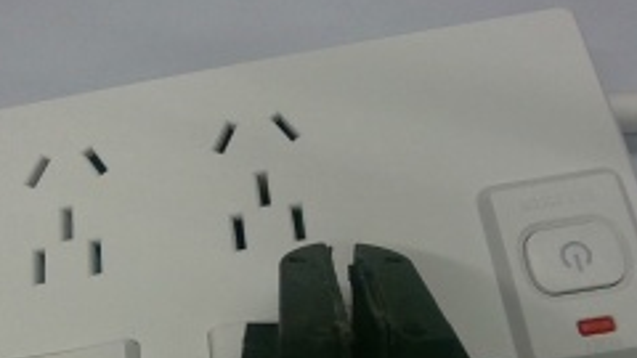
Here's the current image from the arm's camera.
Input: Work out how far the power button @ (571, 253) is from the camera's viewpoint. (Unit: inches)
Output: ~4.3 inches.
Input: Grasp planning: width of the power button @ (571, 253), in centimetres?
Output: ~1.8 centimetres.
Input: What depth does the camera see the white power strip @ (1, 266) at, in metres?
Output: ~0.126 metres.
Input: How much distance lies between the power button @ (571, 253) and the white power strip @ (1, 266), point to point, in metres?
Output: ~0.118 metres.
